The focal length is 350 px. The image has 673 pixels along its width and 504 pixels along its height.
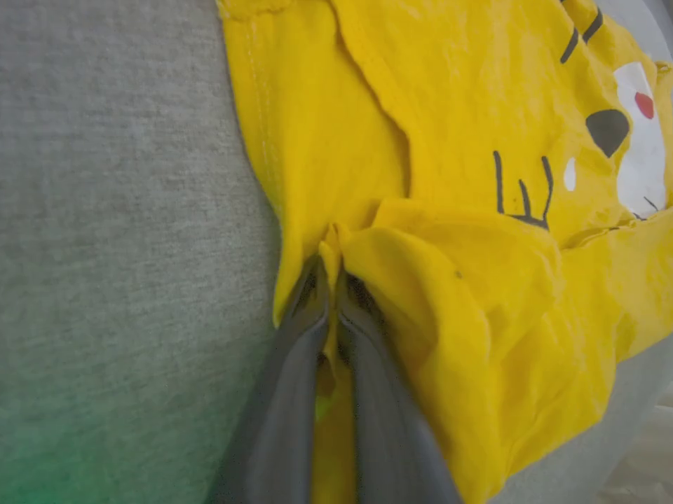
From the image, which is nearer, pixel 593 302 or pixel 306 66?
pixel 306 66

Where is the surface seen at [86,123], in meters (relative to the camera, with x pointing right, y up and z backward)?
(-0.052, 0.027, -0.067)

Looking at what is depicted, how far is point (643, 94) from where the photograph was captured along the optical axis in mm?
216

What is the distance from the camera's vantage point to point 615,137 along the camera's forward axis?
20.1 cm

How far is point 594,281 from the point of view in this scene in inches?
6.52

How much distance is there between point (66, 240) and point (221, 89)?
1.95 inches

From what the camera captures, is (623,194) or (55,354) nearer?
(55,354)

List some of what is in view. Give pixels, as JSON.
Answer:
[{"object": "cloth", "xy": [474, 302]}]

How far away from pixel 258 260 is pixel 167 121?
0.127 ft

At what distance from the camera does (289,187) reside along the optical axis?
8.6 centimetres

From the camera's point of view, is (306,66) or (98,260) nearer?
(98,260)

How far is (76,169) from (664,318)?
1.010 feet

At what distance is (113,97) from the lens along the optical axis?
0.229ft

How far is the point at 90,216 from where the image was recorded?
6.7 centimetres

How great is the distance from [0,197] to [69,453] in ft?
0.17

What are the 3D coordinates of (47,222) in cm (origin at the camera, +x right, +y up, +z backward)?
(-5.7, 0.6, -6.3)

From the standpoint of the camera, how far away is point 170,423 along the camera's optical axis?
0.240ft

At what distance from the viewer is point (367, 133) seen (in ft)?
0.34
